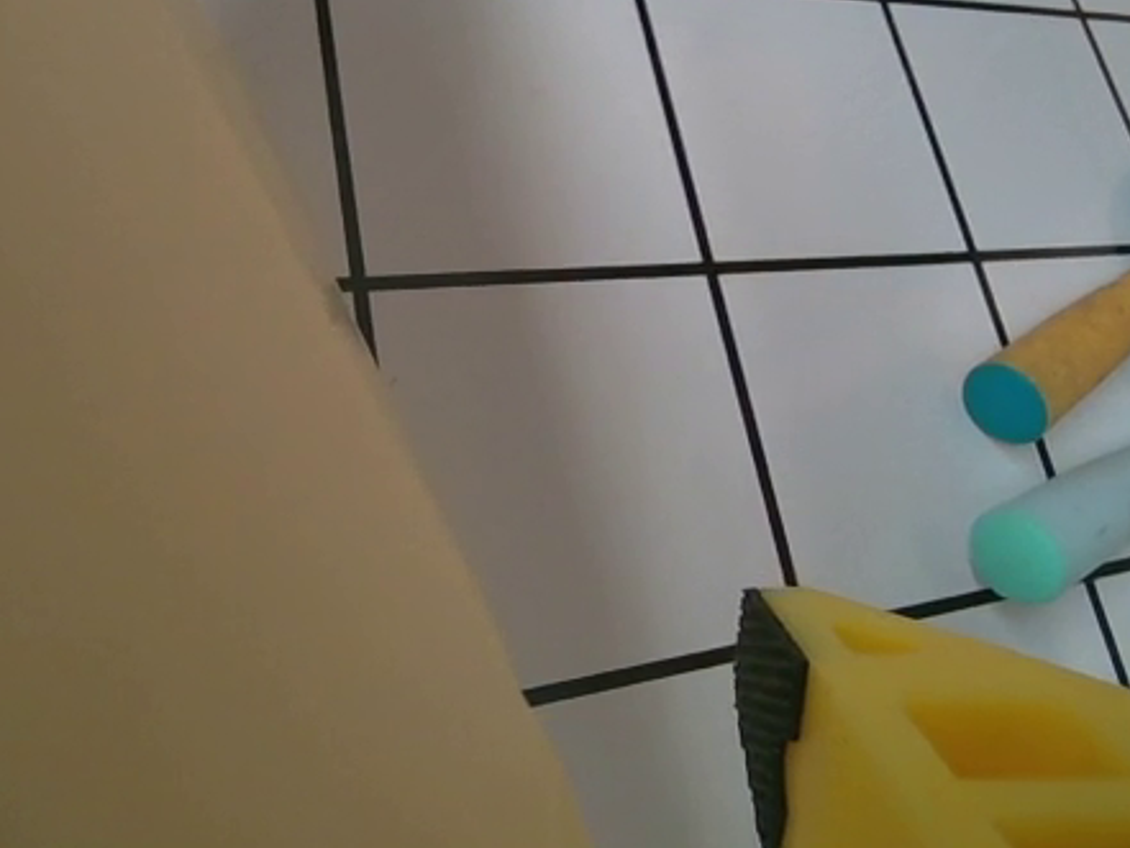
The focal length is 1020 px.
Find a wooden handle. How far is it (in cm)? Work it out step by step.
Location: (1015, 395)
Edge pixels: (1055, 316), (1106, 374)
Span in the image = √((1106 − 1055)² + (374 − 316)²) = 77 px
True span ≈ 2.1 cm
Distance from the camera = focal length × true span ÷ span in the image = 1020 × 2.1 ÷ 77 = 27.8 cm
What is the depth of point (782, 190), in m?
0.306
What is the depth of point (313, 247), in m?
0.246
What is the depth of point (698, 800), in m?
0.227
